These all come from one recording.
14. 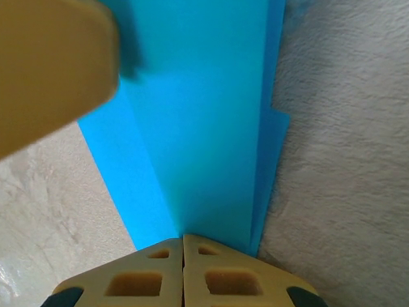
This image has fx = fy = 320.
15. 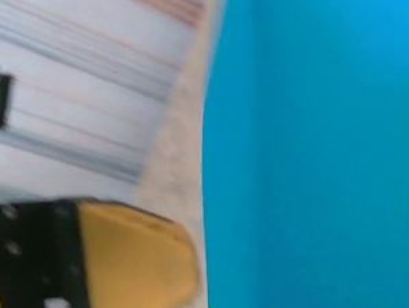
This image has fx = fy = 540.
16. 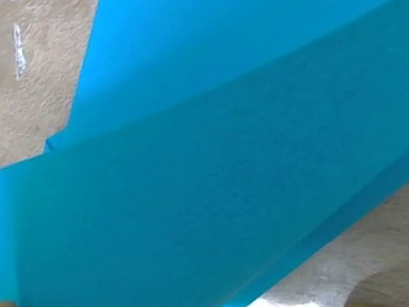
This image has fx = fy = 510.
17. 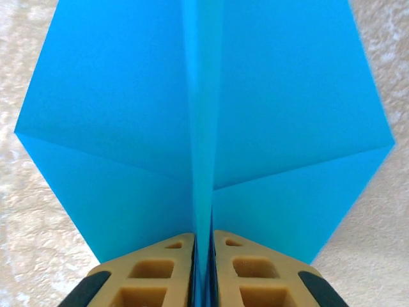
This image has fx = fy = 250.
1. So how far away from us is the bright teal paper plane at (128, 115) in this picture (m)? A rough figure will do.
Looks like 0.09 m.
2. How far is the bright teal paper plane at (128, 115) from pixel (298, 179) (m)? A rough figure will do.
I'd say 0.06 m.
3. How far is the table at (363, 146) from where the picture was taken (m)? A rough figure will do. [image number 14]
I'd estimate 0.06 m.
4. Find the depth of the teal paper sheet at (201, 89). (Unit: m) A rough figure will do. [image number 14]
I'd say 0.07 m.
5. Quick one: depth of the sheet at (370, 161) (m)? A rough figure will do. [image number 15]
0.12 m.
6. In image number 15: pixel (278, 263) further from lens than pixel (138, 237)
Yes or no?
No.
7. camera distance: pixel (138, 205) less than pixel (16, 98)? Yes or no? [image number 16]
Yes.
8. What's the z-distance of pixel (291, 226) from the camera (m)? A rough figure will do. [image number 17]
The depth is 0.09 m.
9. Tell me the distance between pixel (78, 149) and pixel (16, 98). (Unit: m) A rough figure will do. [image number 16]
0.03 m
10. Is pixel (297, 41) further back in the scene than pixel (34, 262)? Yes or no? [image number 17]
No.
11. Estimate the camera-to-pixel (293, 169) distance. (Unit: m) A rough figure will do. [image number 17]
Depth: 0.09 m.
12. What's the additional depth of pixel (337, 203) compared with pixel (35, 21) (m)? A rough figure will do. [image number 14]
0.03 m.
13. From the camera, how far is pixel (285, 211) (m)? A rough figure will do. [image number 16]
That's 0.08 m.
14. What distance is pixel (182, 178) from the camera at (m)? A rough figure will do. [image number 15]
It's roughly 0.57 m from the lens.
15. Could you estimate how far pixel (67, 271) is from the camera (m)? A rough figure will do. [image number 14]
Approximately 0.16 m.
